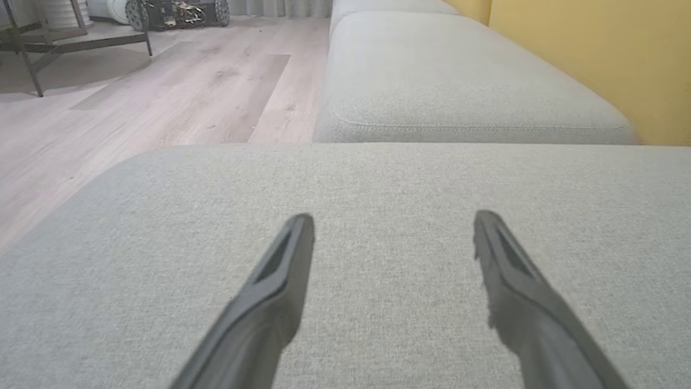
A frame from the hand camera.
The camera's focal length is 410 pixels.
Q1. What's the distance from my viewpoint to pixel (112, 343)?
A) 9.9 inches B) 15.8 inches
A1. A

Q2. Distance from pixel (231, 200) to pixel (466, 172)?
A) 9.0 inches B) 4.4 inches
A2. A

Q3. how far away is pixel (231, 200) from the camera in this shot
A) 23.4 inches B) 9.4 inches C) 14.8 inches D) 36.9 inches
A3. C

Q4. Which has the lower depth value, pixel (428, 15) or pixel (533, 150)?
A) pixel (428, 15) B) pixel (533, 150)
A4. B

Q5. Find the depth of pixel (466, 172).
A) 9.0 inches B) 28.3 inches C) 16.0 inches
A5. C

Q6. What's the range from the camera to pixel (441, 170)?
A) 8.0 inches B) 16.2 inches
A6. B

Q7. Let me check the distance from pixel (428, 15) to pixel (188, 184).
A) 28.4 inches B) 15.9 inches C) 50.5 inches
A7. C

